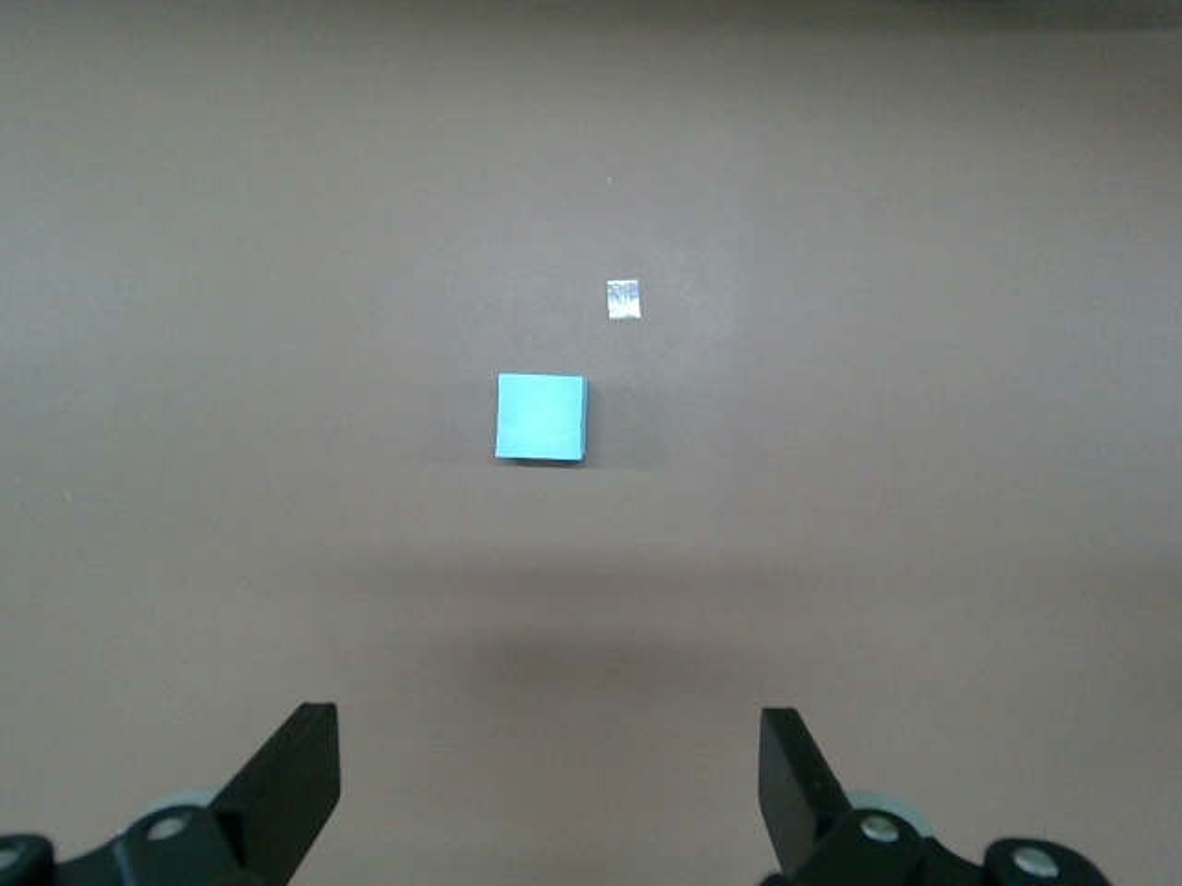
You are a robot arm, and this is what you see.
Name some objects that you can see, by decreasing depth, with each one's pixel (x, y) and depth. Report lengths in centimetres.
- small silver square: [623, 296], 56.7 cm
- light blue cube: [538, 416], 51.6 cm

